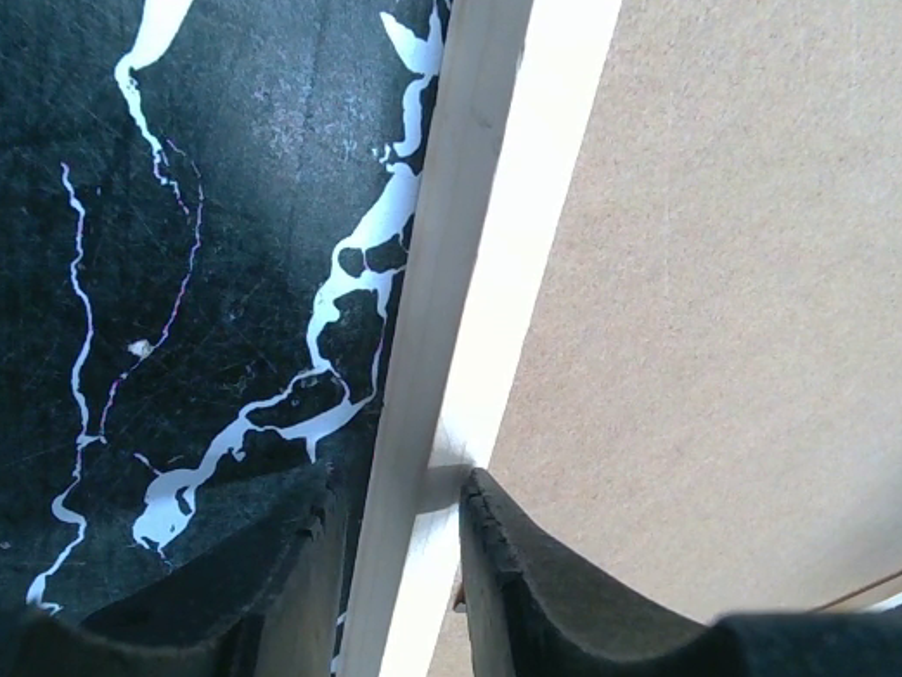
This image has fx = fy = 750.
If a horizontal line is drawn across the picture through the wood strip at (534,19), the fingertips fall below it.
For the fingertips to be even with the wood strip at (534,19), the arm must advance 20 mm.
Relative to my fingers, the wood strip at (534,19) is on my right.
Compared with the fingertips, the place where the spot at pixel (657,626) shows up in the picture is lower.
